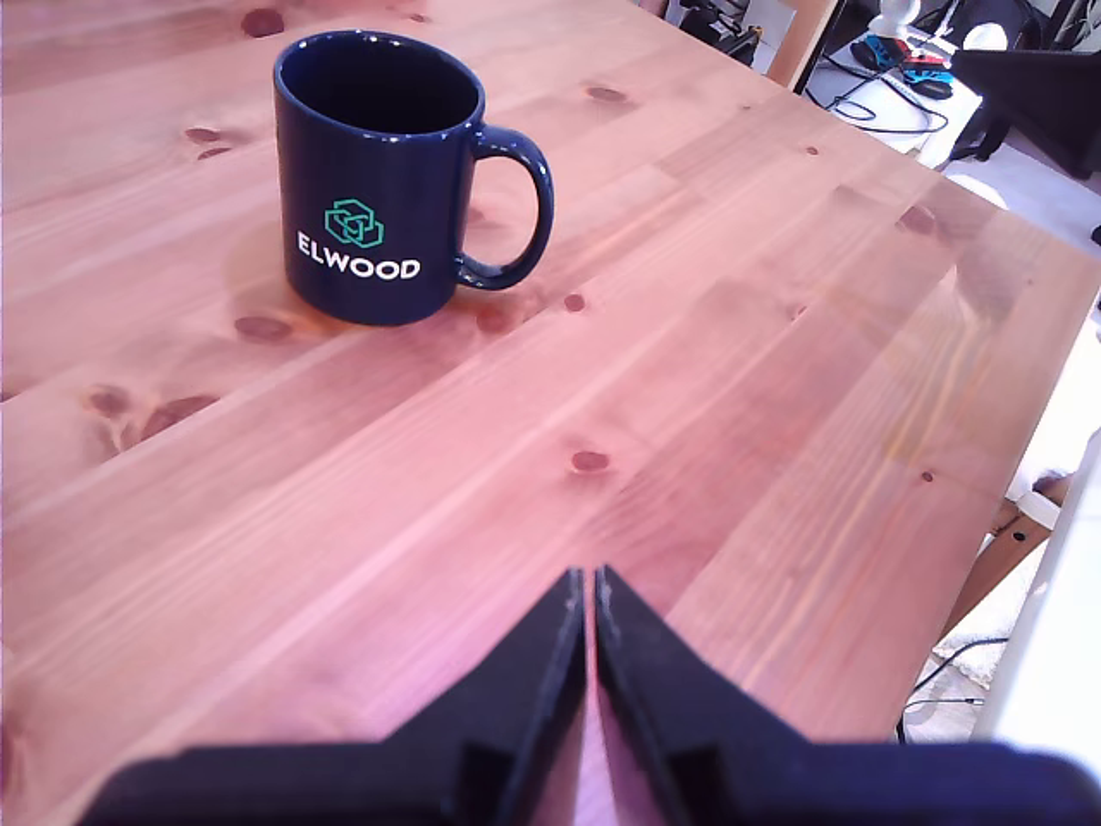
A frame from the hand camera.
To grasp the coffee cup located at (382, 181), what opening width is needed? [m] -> 0.113 m
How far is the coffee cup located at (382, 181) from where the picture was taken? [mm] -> 301 mm
